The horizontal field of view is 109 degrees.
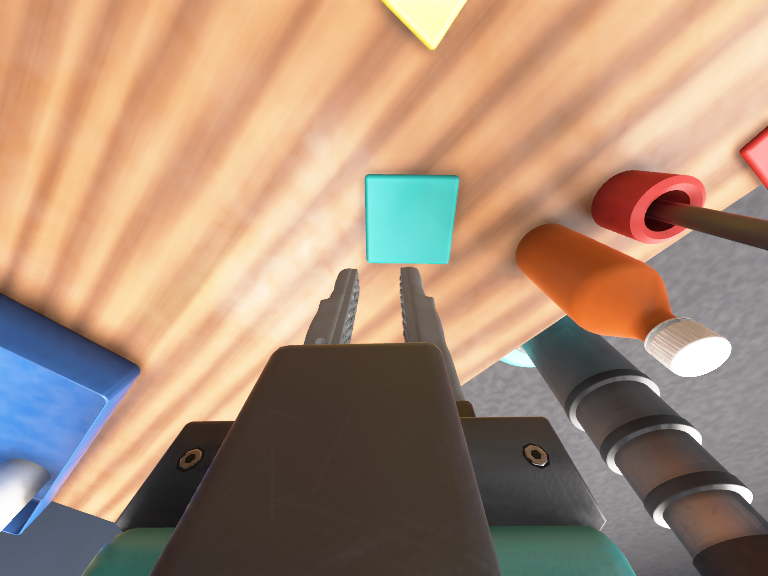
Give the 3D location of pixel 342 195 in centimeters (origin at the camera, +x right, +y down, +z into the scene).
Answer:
(-4.1, -9.2, 27.4)

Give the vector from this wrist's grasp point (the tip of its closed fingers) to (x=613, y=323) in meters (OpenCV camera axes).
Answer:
(0.155, 0.028, 0.014)

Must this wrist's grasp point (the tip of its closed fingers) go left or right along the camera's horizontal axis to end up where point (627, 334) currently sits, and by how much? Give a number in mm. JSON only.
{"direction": "right", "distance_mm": 162}

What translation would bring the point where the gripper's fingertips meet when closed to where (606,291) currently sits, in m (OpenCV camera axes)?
(0.151, 0.007, 0.015)

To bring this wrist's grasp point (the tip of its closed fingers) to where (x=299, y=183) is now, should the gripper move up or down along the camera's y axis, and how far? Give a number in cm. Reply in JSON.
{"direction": "up", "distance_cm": 9.7}

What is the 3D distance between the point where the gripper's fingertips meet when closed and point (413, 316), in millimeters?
57

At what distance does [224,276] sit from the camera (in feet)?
1.041

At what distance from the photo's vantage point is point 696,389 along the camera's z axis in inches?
54.59

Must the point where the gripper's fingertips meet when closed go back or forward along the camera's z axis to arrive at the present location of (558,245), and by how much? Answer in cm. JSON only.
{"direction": "forward", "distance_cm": 6.9}

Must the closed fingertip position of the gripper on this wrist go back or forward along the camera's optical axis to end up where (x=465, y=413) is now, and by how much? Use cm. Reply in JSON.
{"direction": "back", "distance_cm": 9.7}

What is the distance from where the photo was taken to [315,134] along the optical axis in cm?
25.0

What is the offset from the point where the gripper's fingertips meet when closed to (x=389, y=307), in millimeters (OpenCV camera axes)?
(9, 28, 164)

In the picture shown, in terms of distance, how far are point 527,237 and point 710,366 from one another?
0.164m

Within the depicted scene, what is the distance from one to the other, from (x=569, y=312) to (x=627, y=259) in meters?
0.051

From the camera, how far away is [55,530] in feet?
5.605

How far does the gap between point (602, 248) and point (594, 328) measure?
62 mm

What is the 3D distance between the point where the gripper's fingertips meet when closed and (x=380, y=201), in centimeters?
12.6

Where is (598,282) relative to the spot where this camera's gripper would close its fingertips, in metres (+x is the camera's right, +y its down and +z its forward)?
(0.149, 0.001, 0.020)

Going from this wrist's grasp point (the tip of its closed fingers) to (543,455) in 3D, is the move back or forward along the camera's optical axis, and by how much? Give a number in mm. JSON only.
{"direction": "back", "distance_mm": 116}

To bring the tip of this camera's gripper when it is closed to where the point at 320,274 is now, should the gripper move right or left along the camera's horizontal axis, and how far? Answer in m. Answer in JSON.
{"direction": "left", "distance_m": 0.070}
